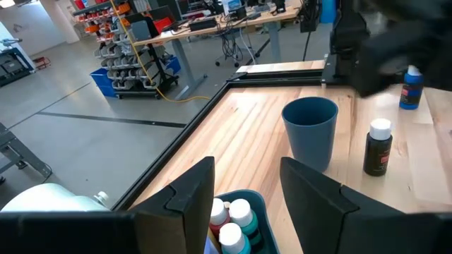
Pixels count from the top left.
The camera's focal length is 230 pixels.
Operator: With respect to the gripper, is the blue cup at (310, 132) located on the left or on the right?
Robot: right
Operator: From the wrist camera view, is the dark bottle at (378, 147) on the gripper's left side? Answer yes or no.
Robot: no
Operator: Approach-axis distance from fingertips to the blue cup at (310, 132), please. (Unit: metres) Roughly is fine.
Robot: roughly 0.23 m
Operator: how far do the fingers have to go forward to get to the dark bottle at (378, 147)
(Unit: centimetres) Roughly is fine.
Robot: roughly 23 cm
